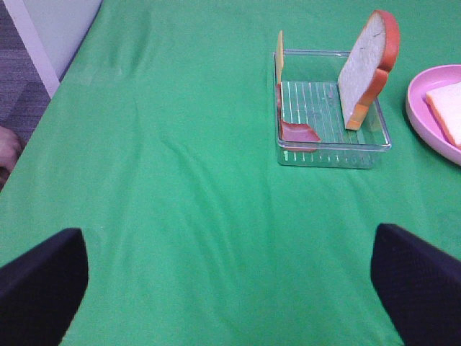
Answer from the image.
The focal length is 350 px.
Prompt: Along the gripper's pointing direction, would the slice at pixel (362, 79) lie beyond a 600 mm advance? Reply YES or NO.
Response: NO

Prompt: Which direction and how far sideways to align the fingertips with the slice at pixel (362, 79)? I need it in mm.
Response: Roughly 177 mm right.

